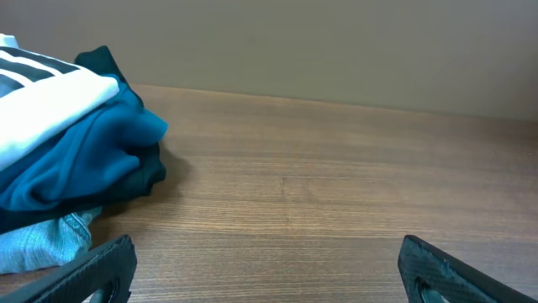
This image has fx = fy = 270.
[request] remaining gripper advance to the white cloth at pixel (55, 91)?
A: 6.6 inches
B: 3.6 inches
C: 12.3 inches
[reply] A: 6.6 inches
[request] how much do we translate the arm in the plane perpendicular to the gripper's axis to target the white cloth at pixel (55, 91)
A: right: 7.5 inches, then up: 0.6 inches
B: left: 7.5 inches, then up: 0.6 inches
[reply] B: left: 7.5 inches, then up: 0.6 inches
